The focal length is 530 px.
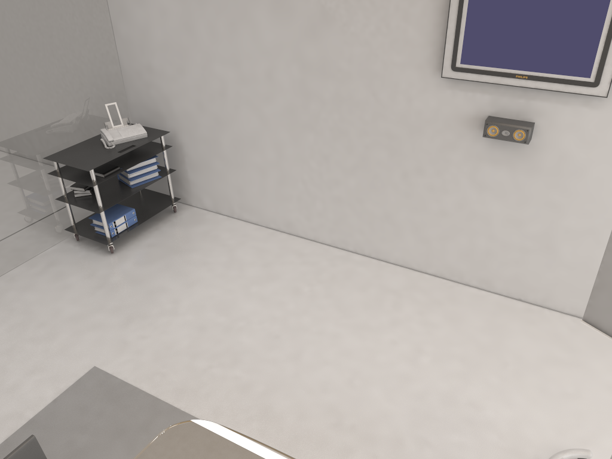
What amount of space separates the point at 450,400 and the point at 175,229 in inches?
120

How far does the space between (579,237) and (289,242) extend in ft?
7.88

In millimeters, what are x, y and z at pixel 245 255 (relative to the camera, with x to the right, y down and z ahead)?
(-545, 234, 4764)

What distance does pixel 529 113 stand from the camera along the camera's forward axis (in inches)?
137

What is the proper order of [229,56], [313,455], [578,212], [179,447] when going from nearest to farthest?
1. [179,447]
2. [313,455]
3. [578,212]
4. [229,56]

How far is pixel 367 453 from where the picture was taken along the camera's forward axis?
3.02 metres

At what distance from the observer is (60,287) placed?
14.5 feet

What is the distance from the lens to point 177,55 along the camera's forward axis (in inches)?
186

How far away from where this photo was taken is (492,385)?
135 inches

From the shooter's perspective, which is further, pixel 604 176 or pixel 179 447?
pixel 604 176

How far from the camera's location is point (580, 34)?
10.1ft

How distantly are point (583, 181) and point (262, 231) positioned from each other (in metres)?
2.79

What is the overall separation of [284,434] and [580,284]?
2.38m

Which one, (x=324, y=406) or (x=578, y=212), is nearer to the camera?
(x=324, y=406)

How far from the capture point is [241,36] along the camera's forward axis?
4.30 meters

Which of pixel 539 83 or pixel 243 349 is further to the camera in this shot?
pixel 243 349

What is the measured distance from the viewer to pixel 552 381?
3.45m

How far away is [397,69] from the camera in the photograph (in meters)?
3.78

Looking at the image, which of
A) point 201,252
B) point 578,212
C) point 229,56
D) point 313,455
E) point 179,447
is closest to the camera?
point 179,447

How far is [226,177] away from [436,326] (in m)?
2.44

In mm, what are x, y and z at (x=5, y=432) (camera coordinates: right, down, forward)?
(-1812, 1222, 3192)

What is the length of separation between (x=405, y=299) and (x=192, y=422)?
7.43ft

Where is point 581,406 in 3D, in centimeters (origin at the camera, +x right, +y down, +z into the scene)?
(170, 109, 328)
